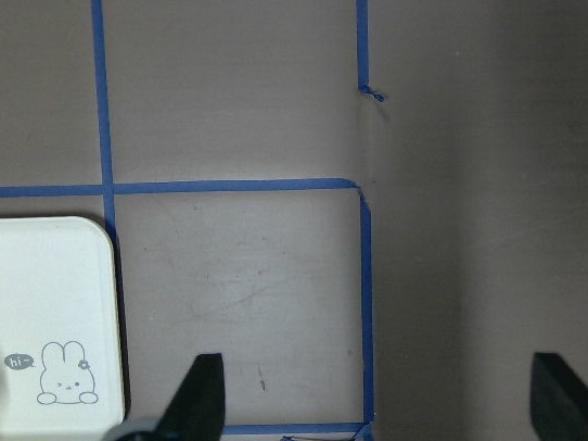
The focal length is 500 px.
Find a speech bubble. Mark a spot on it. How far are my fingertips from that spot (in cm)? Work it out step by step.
Where the fingertips would meet: pixel (382, 363), depth ≈ 16.0 cm
Speech bubble: pixel (18, 362), depth ≈ 48.3 cm
Ahead = object depth - fingertip depth = 48.3 - 16.0 = 32.3 cm
Right of the fingertips ≈ -32.5 cm
Down from the fingertips ≈ 11.6 cm
Distance = sqrt(ahead^2 + right^2 + down^2) = sqrt(32.3^2 + (-32.5)^2 + 11.6^2) = 47.3 cm
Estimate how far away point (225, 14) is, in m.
0.455
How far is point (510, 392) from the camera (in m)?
0.488
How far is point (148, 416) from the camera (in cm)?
49.0
